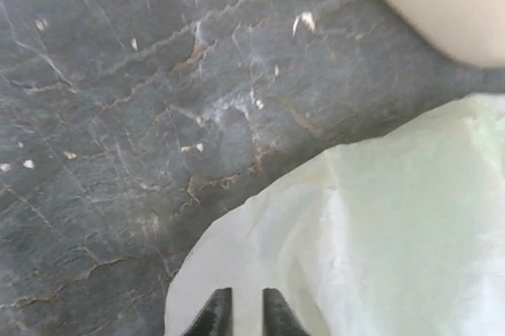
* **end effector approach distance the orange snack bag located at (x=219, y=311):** Can't see any orange snack bag
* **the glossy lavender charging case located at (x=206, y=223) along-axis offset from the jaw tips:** No glossy lavender charging case in this image
